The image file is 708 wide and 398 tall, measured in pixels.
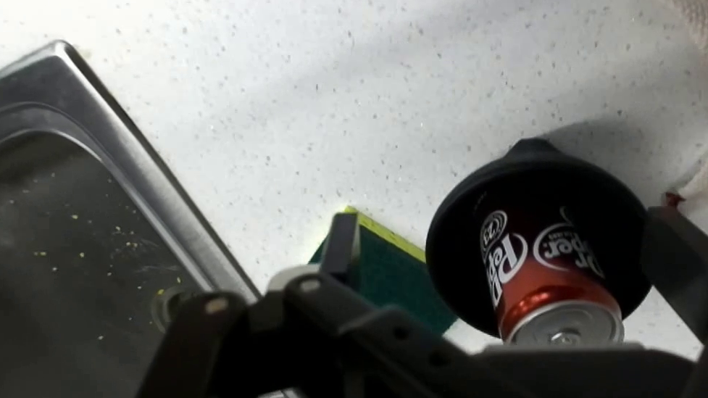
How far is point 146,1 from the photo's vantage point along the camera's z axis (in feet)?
1.055

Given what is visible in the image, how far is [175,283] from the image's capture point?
450 mm

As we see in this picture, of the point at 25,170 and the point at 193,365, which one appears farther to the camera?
the point at 25,170

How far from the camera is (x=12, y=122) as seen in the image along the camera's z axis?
0.398 metres

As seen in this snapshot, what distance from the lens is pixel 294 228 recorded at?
38.3 cm

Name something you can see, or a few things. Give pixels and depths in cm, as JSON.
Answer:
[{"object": "bowl", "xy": [460, 254], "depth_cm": 29.9}, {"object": "can", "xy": [549, 278], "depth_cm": 22.8}]

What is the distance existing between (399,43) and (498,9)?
5.7 cm

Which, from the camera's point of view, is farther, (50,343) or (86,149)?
(50,343)

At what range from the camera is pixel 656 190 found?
301 mm

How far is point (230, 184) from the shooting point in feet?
1.236

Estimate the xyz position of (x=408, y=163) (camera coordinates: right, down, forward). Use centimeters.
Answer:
(3.5, -2.3, 33.4)

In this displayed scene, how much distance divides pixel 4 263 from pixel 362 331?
49.8cm

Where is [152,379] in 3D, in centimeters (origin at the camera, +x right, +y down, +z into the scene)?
(-3.3, 3.0, 9.4)

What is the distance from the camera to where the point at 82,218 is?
436mm

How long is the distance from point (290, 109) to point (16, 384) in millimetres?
476

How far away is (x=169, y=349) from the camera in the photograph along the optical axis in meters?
0.101

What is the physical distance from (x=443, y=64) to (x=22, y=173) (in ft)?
1.084

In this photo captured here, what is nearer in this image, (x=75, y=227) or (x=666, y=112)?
(x=666, y=112)
